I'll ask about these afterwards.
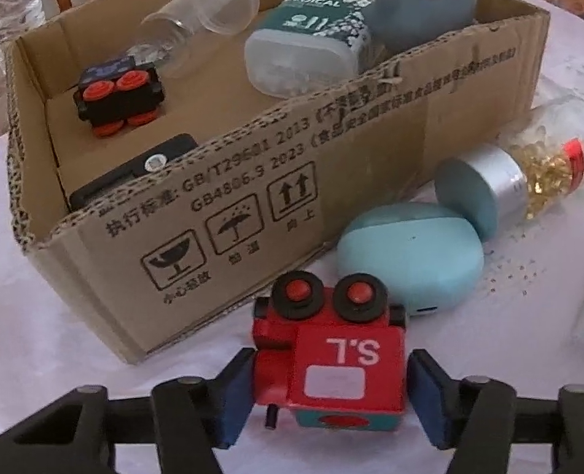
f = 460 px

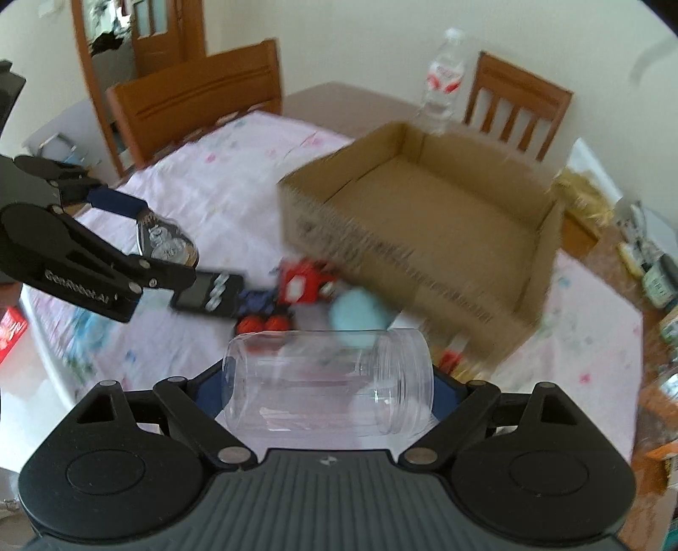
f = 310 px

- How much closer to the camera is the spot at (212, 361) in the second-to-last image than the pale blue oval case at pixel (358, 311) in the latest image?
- 3.8 in
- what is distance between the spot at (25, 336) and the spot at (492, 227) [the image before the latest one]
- approximately 8.3 in
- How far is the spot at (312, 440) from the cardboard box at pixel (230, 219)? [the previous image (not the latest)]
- approximately 3.2 in
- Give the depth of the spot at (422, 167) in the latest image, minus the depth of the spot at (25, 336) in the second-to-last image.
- 9.5 in
